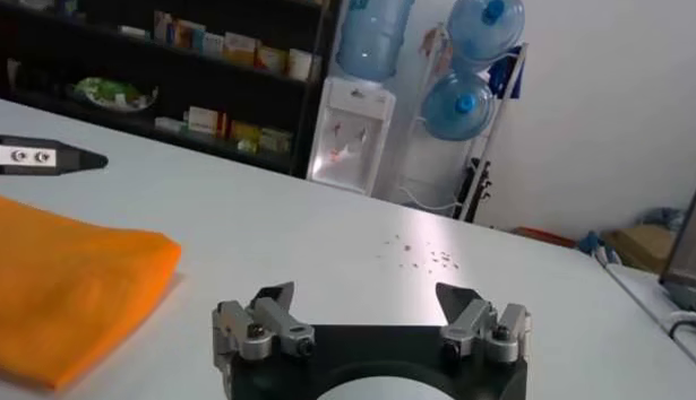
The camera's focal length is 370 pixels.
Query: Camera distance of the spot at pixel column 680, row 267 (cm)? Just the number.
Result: 55.7
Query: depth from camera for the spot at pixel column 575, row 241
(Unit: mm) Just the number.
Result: 2023
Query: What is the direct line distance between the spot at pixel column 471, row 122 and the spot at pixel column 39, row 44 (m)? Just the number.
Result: 2.183
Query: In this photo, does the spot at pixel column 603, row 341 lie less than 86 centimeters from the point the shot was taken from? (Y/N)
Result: Y
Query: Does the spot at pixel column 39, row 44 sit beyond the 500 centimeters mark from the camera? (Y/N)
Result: N
